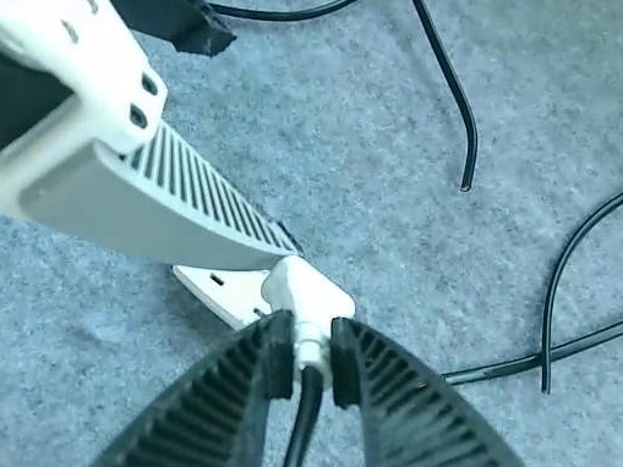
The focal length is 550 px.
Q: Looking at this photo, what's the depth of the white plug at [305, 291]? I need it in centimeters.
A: I'd estimate 13.4 centimeters.
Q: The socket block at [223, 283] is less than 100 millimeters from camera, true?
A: no
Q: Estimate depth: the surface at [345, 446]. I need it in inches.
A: I'd estimate 8.4 inches.
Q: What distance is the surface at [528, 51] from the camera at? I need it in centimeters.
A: Close to 27.8 centimeters.
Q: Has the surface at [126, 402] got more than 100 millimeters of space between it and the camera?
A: yes
